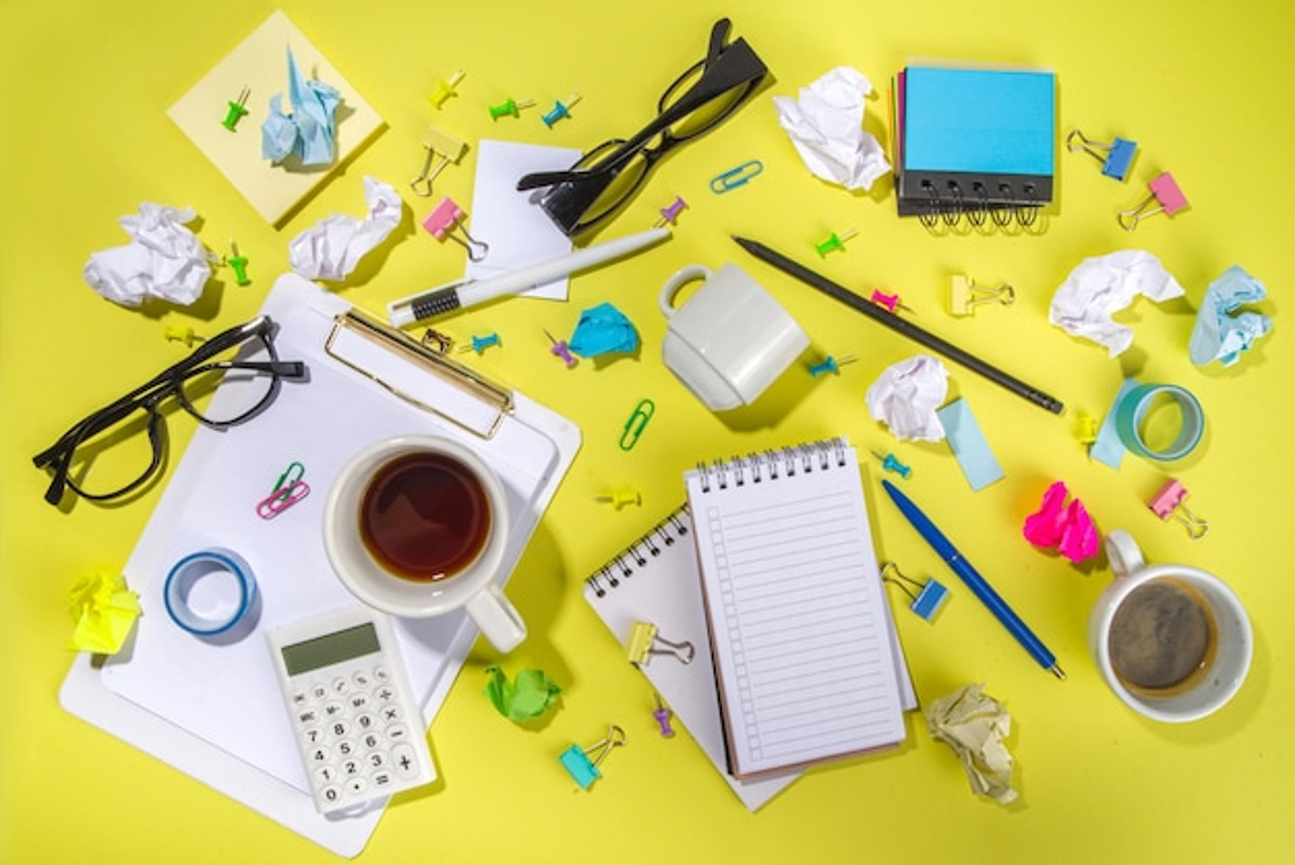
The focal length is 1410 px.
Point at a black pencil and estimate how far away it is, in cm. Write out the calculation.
Position in the image: (898, 325)
Edge pixels: (733, 239), (1060, 408)
Apparent span = sqrt((1060 - 733)**2 + (408 - 239)**2) = 368 px
True span ~ 19.1 cm
Distance from the camera = focal length * true span / apparent span = 1410 * 19.1 / 368 = 73.2 cm
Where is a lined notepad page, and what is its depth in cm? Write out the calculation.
Position in the image: (793, 607)
Edge pixels: (772, 454), (818, 760)
Apparent span = sqrt((818 - 772)**2 + (760 - 454)**2) = 309 px
True span ~ 15.8 cm
Distance from the camera = focal length * true span / apparent span = 1410 * 15.8 / 309 = 72.1 cm
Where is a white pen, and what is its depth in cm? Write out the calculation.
Position in the image: (514, 280)
Edge pixels: (387, 315), (669, 232)
Apparent span = sqrt((669 - 387)**2 + (315 - 232)**2) = 294 px
True span ~ 15.0 cm
Distance from the camera = focal length * true span / apparent span = 1410 * 15.0 / 294 = 71.9 cm
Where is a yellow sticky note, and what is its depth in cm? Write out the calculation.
Position in the image: (259, 90)
Edge pixels: (249, 36), (290, 214)
Apparent span = sqrt((290 - 249)**2 + (214 - 36)**2) = 183 px
True span ~ 9.3 cm
Distance from the camera = focal length * true span / apparent span = 1410 * 9.3 / 183 = 71.7 cm
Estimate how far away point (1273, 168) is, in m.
0.757
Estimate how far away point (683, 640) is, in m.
0.734
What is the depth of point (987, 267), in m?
0.747
